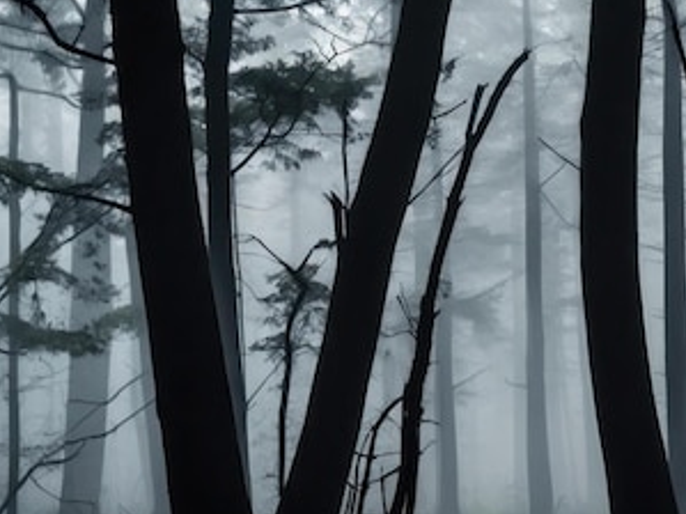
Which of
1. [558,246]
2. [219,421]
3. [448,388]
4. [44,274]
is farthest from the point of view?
[558,246]

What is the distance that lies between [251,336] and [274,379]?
3.98 m

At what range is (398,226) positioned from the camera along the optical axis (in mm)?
5763

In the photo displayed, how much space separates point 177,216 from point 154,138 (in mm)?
405

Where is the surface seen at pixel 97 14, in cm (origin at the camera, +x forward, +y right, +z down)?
(1829, -471, -475)

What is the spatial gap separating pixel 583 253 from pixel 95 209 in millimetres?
10221

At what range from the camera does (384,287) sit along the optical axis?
5.72 metres

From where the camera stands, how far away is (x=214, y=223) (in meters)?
10.4

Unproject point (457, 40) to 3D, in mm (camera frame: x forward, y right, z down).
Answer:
(27941, 3654, -6920)

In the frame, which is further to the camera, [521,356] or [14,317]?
[521,356]

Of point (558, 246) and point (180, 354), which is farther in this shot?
point (558, 246)

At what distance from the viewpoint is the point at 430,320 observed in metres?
3.33

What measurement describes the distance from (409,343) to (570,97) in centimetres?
1171

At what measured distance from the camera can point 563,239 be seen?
35069mm

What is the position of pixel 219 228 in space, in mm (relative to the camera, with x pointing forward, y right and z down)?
(10620, -1397, -336)

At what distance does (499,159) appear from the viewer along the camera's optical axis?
28.8 m

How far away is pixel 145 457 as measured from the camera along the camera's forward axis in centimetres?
2677

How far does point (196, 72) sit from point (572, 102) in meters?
19.0

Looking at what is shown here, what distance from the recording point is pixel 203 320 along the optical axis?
4.44 m

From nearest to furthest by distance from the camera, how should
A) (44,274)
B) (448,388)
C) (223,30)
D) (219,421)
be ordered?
(219,421) < (223,30) < (44,274) < (448,388)

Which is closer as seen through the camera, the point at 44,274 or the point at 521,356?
the point at 44,274

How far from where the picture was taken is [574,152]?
28784mm

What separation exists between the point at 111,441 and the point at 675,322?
3404cm
